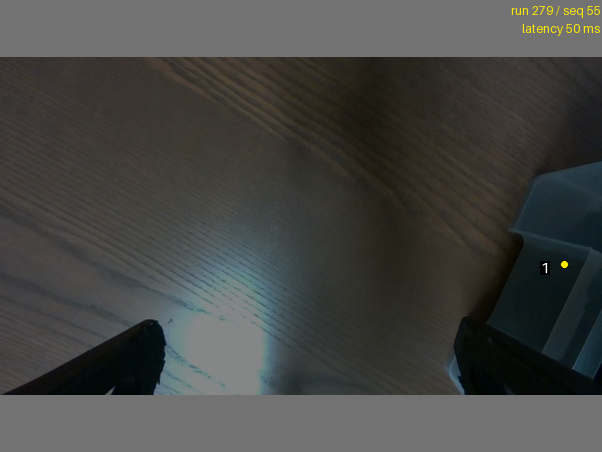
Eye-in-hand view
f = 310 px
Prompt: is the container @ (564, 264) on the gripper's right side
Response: yes

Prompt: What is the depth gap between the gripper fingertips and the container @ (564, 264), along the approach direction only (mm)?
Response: 150 mm

